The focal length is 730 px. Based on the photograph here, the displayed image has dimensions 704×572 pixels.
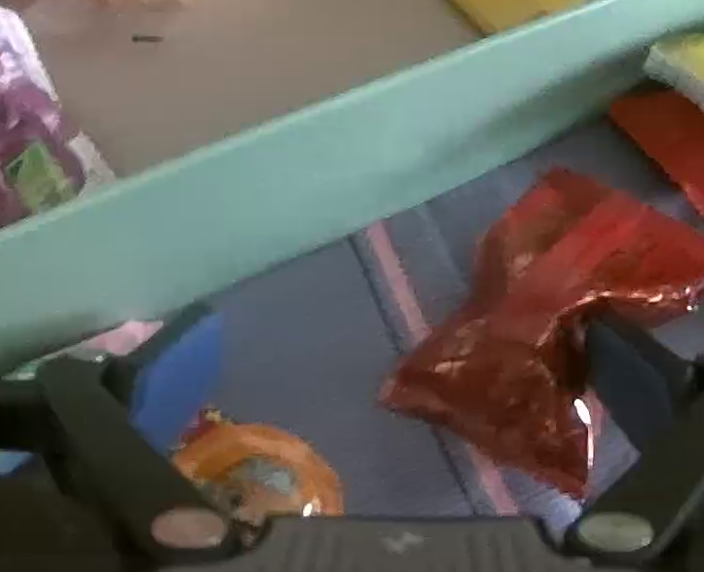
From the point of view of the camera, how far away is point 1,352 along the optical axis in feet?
0.544

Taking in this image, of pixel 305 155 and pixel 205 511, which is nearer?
pixel 205 511

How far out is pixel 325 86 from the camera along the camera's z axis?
21.6 centimetres

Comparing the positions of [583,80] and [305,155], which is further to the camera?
[583,80]

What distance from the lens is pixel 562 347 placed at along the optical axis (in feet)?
0.478

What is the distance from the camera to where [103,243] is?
5.88 inches

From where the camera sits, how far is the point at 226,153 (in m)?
0.143

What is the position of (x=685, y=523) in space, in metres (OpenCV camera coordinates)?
(0.033, 0.025, 0.065)

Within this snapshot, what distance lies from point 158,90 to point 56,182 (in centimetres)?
5.3

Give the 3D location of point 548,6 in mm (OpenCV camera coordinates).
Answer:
(61, -85, 205)

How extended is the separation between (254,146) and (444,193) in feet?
0.245

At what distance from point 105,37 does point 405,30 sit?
0.102m

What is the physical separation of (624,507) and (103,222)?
0.376ft

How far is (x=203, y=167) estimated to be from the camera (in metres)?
0.143

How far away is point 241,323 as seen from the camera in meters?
0.187

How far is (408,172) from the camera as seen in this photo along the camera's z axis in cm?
18.4

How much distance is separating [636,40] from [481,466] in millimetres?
122

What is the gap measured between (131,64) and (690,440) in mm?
202

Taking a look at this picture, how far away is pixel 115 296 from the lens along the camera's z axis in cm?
16.9

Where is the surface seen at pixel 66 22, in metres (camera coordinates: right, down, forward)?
(-0.095, -0.082, 0.212)

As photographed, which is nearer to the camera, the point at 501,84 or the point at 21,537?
the point at 21,537

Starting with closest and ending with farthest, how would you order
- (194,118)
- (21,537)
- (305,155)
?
(21,537), (305,155), (194,118)

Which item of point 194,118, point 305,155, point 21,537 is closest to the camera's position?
point 21,537
